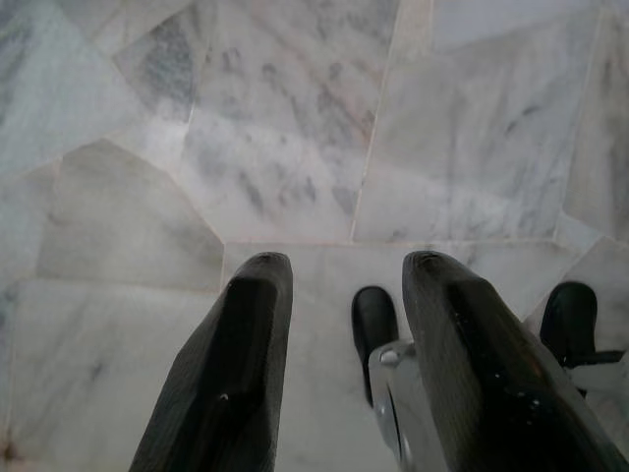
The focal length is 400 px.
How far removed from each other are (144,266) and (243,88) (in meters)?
0.358

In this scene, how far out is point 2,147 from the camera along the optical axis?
740 mm

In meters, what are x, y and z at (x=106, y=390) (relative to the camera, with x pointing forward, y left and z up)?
(0.705, 0.376, -0.271)

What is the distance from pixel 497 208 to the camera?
0.651 metres

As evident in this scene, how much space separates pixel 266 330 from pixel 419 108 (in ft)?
2.201

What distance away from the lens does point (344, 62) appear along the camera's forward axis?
2.251 feet

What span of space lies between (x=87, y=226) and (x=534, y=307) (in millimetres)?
774

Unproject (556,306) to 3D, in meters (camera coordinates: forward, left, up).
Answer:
(0.628, -0.373, -0.108)

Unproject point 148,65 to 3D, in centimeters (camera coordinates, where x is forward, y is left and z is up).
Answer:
(71.8, 30.7, 31.0)

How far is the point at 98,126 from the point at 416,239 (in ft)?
1.964

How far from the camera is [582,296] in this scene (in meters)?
0.626

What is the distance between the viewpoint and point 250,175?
0.689 m

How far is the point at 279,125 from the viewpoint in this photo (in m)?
0.690

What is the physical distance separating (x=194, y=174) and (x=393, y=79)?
38.0 cm

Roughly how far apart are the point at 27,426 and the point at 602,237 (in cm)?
103.5

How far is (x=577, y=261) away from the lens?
0.636 metres

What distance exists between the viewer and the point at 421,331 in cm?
8.8

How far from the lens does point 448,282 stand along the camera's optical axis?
0.259ft
